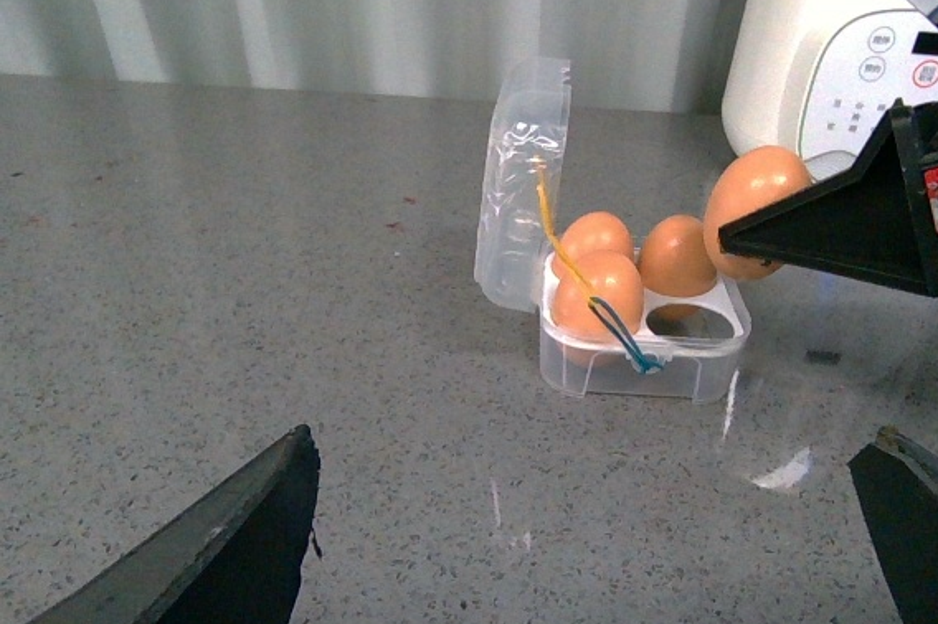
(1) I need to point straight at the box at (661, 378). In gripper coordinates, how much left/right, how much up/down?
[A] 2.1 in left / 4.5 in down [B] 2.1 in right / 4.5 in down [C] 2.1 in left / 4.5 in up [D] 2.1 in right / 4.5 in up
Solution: [B]
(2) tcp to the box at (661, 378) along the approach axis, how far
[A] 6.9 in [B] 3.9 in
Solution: [A]
